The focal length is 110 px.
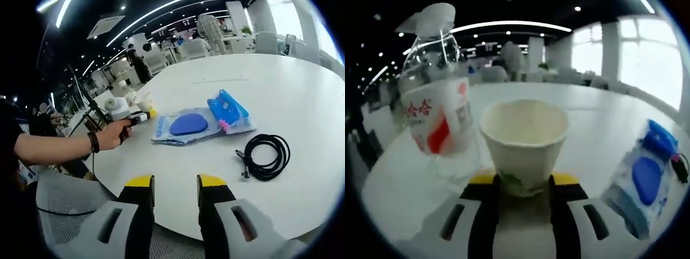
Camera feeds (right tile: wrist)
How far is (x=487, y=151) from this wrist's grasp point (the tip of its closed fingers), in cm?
6.8

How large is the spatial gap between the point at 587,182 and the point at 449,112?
0.160 meters

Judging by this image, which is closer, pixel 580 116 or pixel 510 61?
pixel 580 116

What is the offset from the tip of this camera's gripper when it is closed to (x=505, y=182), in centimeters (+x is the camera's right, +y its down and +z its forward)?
(-1.1, -0.3, -3.6)

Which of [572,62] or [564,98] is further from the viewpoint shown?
[572,62]

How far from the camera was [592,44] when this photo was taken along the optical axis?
226.9cm

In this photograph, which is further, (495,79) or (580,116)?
(495,79)

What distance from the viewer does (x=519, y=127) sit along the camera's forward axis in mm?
111

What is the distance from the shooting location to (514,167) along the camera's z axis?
6.8 centimetres

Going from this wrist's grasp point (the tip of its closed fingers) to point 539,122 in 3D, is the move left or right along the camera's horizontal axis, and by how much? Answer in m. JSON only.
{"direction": "right", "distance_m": 0.019}

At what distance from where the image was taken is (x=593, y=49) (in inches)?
91.24

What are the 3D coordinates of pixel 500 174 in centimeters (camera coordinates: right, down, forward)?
(-1.7, 3.9, 8.5)

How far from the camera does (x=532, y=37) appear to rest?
417.4 cm

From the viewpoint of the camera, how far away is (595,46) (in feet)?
7.186

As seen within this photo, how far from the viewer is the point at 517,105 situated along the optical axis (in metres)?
0.107

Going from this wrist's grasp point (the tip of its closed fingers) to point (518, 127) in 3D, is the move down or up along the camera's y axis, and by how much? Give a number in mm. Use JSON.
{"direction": "up", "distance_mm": 50}

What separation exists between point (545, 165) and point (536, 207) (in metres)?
0.060

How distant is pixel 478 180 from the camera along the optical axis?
0.293 feet

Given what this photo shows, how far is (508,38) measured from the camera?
415.9cm

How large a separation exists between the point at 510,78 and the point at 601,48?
2550 millimetres

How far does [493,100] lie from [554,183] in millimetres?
372

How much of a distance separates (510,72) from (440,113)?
2.518 meters

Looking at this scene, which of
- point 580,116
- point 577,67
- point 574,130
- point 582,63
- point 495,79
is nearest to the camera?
point 574,130

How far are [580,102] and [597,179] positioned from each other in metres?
0.379

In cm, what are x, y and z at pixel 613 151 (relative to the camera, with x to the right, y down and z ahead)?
(17.1, 4.6, 15.9)

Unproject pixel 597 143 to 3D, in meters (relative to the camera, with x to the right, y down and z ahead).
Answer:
(0.143, 0.032, 0.183)

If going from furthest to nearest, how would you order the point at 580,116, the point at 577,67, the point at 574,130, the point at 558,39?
the point at 558,39
the point at 577,67
the point at 580,116
the point at 574,130
